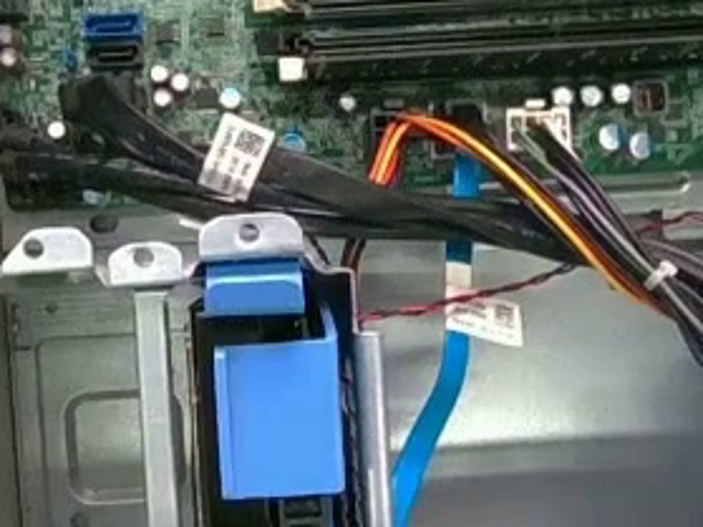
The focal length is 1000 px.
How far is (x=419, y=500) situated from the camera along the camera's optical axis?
1.090 ft

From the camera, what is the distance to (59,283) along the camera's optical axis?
17.0 cm

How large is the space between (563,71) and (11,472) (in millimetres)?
208

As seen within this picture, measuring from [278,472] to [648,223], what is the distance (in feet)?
0.64

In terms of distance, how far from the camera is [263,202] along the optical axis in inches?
9.71

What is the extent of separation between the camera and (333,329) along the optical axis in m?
0.17

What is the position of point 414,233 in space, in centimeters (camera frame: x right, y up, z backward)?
(1.6, 0.8, -25.6)

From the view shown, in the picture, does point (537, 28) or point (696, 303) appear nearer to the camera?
point (696, 303)

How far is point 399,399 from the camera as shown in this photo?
331 mm

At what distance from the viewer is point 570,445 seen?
0.34 metres

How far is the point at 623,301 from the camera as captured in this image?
1.106 ft

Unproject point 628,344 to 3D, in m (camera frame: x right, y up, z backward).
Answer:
(0.091, -0.027, -0.337)

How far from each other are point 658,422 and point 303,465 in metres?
0.20

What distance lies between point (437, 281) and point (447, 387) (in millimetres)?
71

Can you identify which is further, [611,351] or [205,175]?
[611,351]

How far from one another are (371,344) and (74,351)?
0.539 feet

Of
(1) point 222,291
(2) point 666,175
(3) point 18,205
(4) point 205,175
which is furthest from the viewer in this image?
(2) point 666,175

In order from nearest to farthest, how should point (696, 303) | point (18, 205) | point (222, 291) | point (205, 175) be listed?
point (222, 291)
point (205, 175)
point (696, 303)
point (18, 205)

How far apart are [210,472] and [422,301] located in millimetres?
166

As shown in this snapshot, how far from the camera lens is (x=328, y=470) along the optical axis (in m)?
0.17

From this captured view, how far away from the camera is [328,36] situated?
0.30 m

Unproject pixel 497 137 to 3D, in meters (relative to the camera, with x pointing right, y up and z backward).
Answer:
(0.042, 0.037, -0.296)

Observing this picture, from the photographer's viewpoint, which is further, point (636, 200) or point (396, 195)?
point (636, 200)
